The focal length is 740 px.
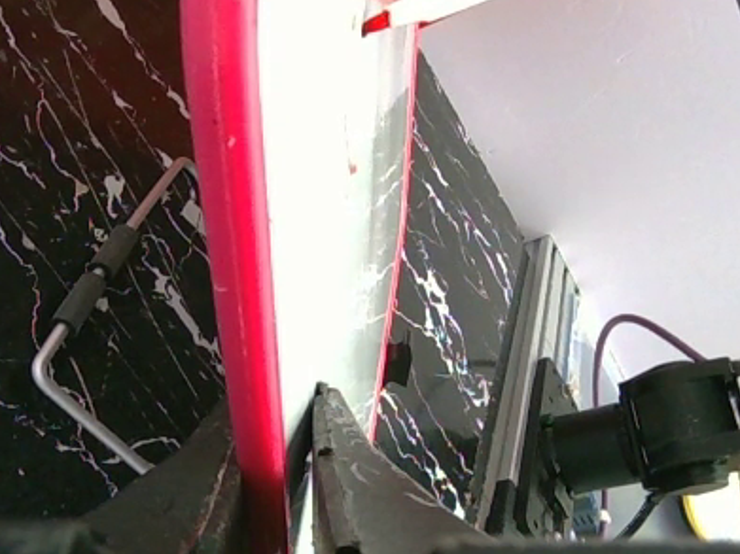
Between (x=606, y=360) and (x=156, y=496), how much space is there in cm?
85.0

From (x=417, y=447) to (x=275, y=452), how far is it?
358mm

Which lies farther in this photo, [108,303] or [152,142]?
[152,142]

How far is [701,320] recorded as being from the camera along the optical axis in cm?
88.0

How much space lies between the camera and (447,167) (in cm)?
65.7

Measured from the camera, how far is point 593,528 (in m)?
0.634

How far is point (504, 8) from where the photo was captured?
0.720 m

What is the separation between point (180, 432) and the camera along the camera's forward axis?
286mm

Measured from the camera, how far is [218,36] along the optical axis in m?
0.069

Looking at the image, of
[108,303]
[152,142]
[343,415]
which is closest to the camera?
[343,415]

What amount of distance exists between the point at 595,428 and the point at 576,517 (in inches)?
3.28

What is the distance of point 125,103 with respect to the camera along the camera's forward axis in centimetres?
32.9

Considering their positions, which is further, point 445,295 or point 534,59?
point 534,59

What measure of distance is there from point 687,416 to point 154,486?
1.642ft

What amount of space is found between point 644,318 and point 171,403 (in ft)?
2.344

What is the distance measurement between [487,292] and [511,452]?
149 millimetres

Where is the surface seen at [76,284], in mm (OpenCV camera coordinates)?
(-110, 3, 267)

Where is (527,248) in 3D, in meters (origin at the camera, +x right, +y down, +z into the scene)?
(0.167, -0.030, 0.823)

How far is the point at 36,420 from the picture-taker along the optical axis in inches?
9.28

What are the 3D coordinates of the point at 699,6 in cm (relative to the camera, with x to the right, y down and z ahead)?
(28.6, -23.6, 68.8)

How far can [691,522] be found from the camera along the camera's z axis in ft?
2.772

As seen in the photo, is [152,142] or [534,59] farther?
[534,59]

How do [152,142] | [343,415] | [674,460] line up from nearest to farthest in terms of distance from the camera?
[343,415] < [152,142] < [674,460]
